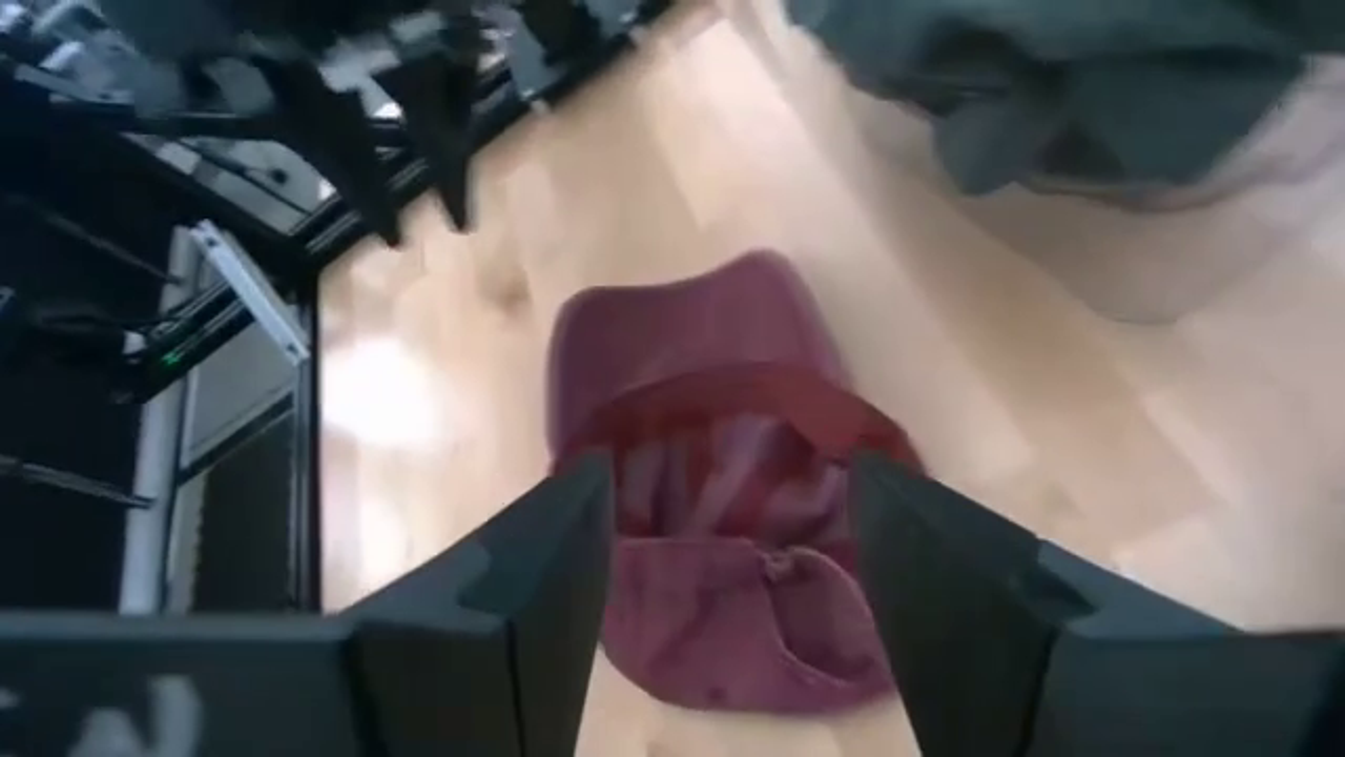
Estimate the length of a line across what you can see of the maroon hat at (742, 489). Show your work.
Real size ≈ 25.6 cm
Edges: (694, 279), (794, 711)
Size in the image = √((794 - 694)² + (711 - 279)²) = 443 px
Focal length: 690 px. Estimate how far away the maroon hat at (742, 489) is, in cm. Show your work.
Distance from the camera = focal length · real size / size in the image = 690 · 25.6 / 443 = 39.9 cm
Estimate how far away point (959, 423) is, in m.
0.341
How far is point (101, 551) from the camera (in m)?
2.047
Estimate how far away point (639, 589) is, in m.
0.335
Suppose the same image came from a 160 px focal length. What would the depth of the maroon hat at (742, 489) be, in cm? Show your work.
Distance from the camera = focal length · real size / size in the image = 160 · 25.6 / 443 = 9.2 cm
